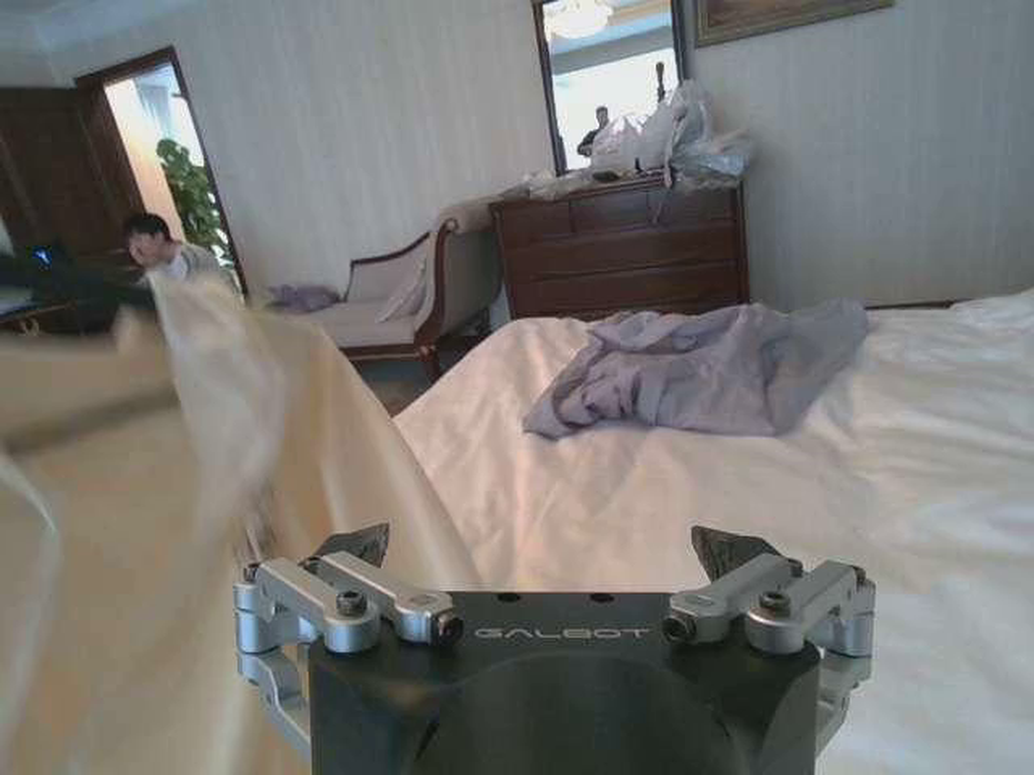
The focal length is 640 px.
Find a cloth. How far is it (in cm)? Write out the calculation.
Pixel: (734, 370)
Edge pixels: (557, 377), (842, 366)
Size in pixels = sqrt((842 - 557)**2 + (377 - 366)**2) = 285 px
Physical size ~ 46.8 cm
Depth = focal length * physical size / size in pixels = 640 * 46.8 / 285 = 105.1 cm
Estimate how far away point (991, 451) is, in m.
0.727
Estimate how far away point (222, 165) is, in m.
4.096
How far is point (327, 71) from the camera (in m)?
3.594
